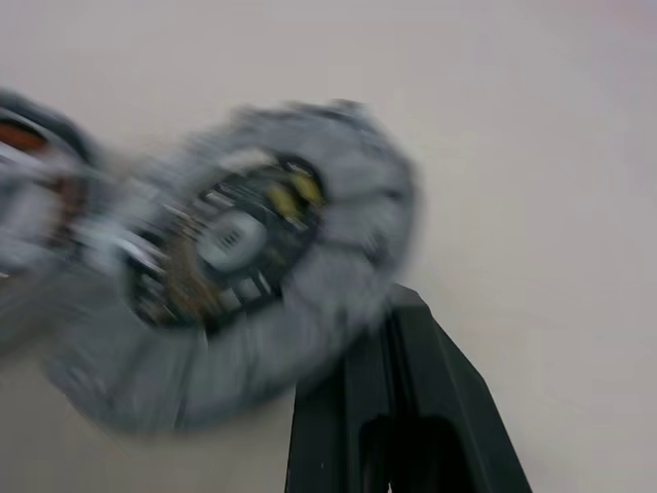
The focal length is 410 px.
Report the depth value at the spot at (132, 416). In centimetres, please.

Approximately 7.7 centimeters

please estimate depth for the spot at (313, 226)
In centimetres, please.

Approximately 8.9 centimeters

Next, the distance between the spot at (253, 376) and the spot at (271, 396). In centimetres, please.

Approximately 0.5 centimeters

